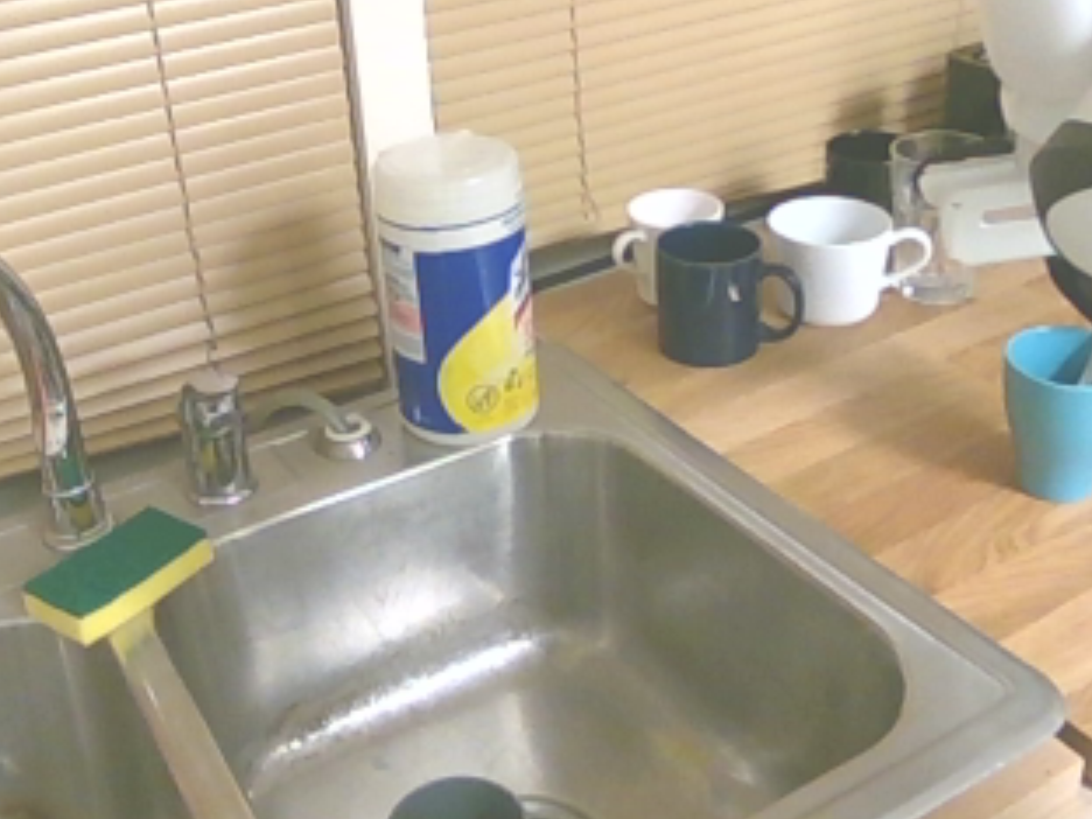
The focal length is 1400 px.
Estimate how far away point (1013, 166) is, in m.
0.824
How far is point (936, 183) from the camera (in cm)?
84.7
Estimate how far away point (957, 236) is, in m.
0.860
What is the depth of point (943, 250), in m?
0.874
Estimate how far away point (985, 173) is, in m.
0.830
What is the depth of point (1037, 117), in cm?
75.0
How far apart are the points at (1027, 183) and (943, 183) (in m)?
0.049
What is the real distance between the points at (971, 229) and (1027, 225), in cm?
3.2
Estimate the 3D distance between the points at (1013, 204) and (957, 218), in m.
0.034
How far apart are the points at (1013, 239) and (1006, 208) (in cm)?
2.8
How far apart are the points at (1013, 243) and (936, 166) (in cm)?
7.5
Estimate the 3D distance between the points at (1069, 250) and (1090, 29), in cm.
11.3
